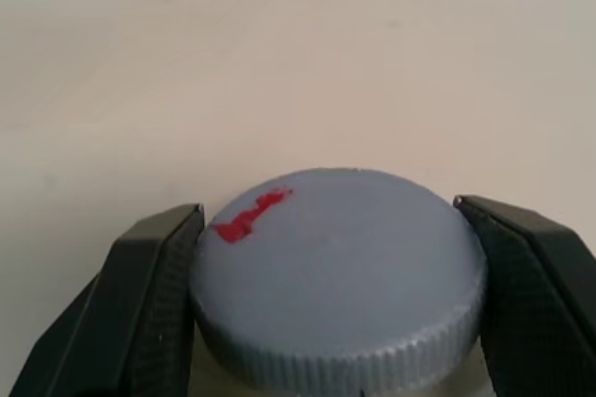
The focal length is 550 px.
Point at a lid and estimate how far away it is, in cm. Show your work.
Location: (336, 274)
Edges: (191, 287), (485, 287)
Apparent span = 485 - 191 = 294 px
Physical span ≈ 4.4 cm
Distance from the camera = focal length * physical span / apparent span = 550 * 4.4 / 294 = 8.2 cm
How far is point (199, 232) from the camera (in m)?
0.096
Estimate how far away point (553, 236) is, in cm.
7.3
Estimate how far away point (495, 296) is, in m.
0.081
